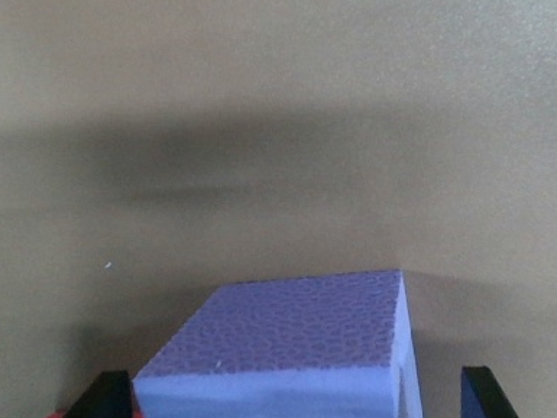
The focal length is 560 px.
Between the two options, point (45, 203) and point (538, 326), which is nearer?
point (538, 326)

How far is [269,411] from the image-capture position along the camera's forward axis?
126 mm

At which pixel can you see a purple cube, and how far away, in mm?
(287, 324), 149 mm

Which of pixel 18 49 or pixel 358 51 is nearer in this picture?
pixel 358 51

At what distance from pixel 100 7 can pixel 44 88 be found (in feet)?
0.111

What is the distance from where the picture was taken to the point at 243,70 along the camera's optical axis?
0.171 meters

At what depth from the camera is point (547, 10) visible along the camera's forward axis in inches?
5.73

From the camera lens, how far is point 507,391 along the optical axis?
17.4 centimetres

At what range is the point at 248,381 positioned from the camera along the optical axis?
0.415 feet

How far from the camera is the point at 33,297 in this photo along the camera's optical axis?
212 millimetres

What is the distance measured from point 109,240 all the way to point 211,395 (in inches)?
3.39

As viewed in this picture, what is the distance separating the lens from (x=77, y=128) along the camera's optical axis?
0.627 feet

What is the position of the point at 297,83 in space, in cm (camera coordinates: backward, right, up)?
(-16.8, 0.6, 3.8)

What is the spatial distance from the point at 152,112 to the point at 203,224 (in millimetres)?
40

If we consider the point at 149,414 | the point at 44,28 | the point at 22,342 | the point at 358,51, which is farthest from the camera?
the point at 22,342

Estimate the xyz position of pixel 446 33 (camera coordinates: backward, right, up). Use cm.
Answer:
(-15.4, 4.8, 5.0)

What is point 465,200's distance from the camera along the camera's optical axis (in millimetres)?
163

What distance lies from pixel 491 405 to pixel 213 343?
0.069m
